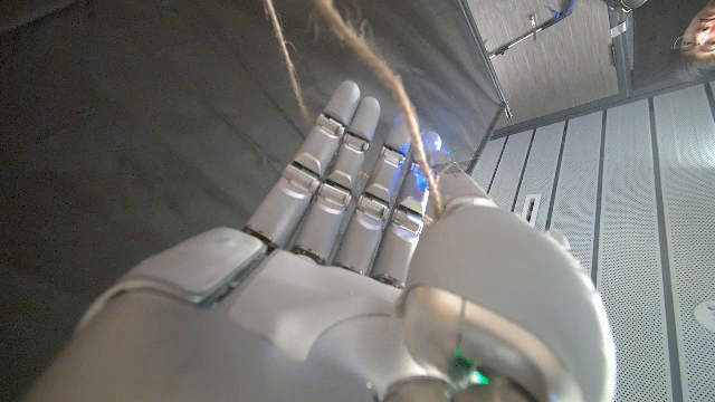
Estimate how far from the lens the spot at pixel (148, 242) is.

around 35.4 cm

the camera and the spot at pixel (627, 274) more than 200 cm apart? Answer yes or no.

no

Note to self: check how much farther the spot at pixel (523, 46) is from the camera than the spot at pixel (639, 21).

around 37.2 cm

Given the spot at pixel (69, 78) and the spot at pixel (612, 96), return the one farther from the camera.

the spot at pixel (612, 96)

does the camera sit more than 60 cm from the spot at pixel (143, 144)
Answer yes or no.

no

